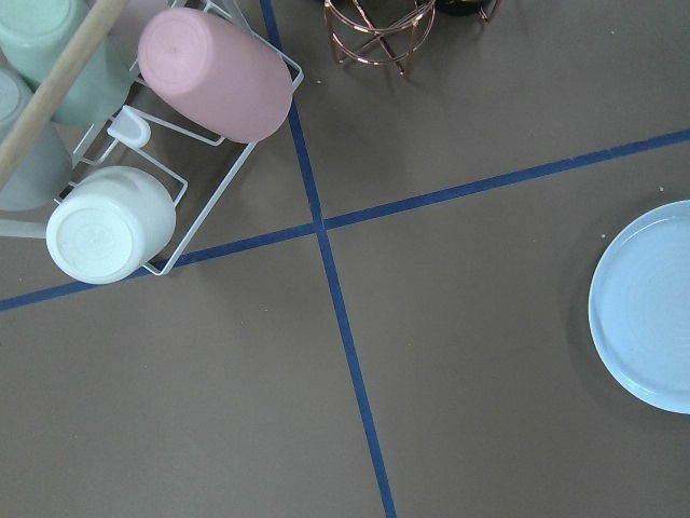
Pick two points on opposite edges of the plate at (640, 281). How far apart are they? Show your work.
Real size ≈ 15.8 cm
Edge pixels: (639, 218), (639, 397)
Apparent size = 397 - 218 = 179 px
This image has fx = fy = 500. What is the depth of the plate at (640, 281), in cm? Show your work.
Depth = focal length · real size / apparent size = 500 · 15.8 / 179 = 44.1 cm
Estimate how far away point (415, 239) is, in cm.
45.5
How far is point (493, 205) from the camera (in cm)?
45.1
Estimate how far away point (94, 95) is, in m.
0.303
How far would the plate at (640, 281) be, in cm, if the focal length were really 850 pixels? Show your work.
Depth = focal length · real size / apparent size = 850 · 15.8 / 179 = 75.0 cm
